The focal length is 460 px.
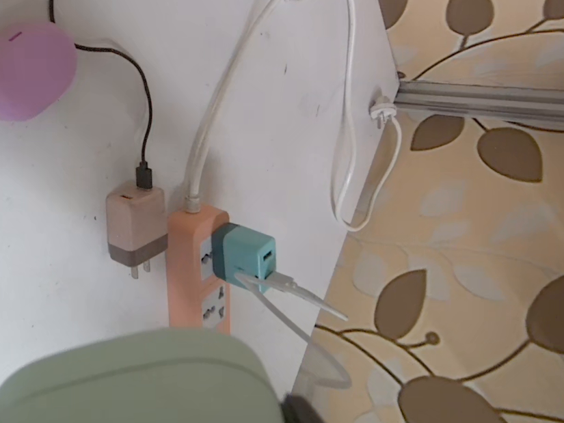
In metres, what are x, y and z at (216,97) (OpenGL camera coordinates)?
(-0.056, 0.092, -0.392)

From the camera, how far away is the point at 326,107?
0.600 m

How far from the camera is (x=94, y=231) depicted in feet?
0.979

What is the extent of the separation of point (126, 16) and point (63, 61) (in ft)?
0.268

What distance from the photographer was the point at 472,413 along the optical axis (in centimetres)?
71.4

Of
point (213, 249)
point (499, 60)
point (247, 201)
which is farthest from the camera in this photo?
point (499, 60)

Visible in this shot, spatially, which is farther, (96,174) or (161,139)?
(161,139)

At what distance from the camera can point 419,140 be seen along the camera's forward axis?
0.881 meters

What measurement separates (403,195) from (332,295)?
0.192 meters

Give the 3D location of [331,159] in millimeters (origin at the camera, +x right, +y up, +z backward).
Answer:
(56, 65, -643)

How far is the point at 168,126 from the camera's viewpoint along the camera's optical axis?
1.129ft

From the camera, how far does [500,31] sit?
731 millimetres

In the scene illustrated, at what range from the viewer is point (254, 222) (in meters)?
0.499

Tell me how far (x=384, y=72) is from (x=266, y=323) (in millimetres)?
402

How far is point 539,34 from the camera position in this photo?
2.362ft

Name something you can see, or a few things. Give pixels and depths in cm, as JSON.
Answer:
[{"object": "loose beige charger", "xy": [135, 229], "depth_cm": 30.2}, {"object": "teal charger", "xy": [245, 253], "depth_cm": 36.4}, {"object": "orange power strip", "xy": [193, 277], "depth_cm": 37.0}]

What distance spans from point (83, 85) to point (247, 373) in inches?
9.26

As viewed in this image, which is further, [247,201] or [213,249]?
[247,201]
